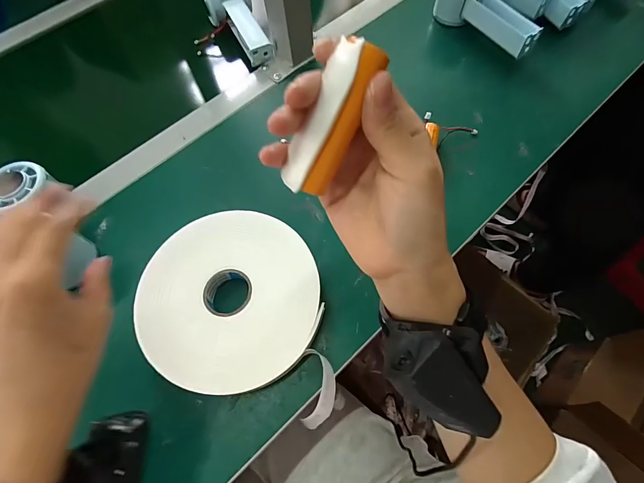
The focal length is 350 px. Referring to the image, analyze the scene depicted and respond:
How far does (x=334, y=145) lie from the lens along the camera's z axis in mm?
168

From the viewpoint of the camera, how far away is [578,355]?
910 mm

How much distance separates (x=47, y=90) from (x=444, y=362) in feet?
3.73

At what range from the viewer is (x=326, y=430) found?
416 mm

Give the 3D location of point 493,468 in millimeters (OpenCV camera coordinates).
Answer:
(111, 146, 224)

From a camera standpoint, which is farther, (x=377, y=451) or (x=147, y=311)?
(x=377, y=451)

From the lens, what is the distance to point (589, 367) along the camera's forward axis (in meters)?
0.80

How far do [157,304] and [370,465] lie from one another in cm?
30.4

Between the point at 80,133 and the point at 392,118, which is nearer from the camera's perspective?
the point at 392,118

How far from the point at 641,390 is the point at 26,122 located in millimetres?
1558

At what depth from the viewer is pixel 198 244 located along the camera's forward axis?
1.045 ft

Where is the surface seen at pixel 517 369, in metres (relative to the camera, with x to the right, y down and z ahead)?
(0.391, 0.256, 0.694)

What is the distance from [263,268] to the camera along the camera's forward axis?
0.31m

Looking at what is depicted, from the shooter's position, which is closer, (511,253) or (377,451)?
(377,451)

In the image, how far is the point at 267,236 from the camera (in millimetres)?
323

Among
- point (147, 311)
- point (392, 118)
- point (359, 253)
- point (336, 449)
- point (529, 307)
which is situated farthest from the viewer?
point (529, 307)

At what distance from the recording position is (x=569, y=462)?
22.5 cm

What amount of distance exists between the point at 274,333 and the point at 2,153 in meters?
0.97

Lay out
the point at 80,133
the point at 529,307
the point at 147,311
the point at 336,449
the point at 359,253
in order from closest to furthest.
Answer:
1. the point at 359,253
2. the point at 147,311
3. the point at 336,449
4. the point at 529,307
5. the point at 80,133

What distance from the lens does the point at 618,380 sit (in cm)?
76.0

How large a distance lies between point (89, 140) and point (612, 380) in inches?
59.88

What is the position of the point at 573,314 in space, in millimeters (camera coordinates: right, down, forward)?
(696, 202, 961)

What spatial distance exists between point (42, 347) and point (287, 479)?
334 millimetres
